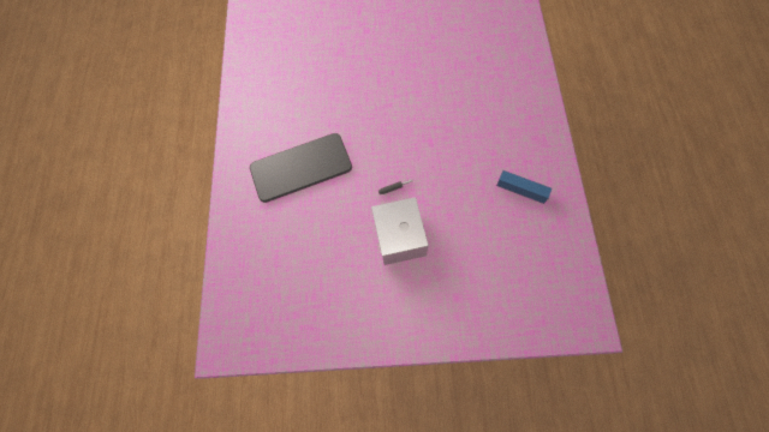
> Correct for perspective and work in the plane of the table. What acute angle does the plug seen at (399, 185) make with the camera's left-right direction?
around 21°
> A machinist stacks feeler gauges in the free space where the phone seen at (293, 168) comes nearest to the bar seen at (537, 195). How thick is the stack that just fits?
around 22.6 cm
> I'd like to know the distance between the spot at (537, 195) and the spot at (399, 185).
around 20.5 cm
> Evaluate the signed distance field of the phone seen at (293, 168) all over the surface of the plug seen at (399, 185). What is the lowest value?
around 5.7 cm
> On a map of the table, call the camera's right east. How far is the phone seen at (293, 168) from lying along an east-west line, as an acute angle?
around 21°
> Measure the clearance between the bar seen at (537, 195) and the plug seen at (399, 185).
around 12.8 cm
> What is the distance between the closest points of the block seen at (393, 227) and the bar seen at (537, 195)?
around 13.1 cm
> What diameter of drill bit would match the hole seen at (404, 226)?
around 1.3 cm
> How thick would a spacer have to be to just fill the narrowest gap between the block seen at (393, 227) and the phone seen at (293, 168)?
around 8.9 cm
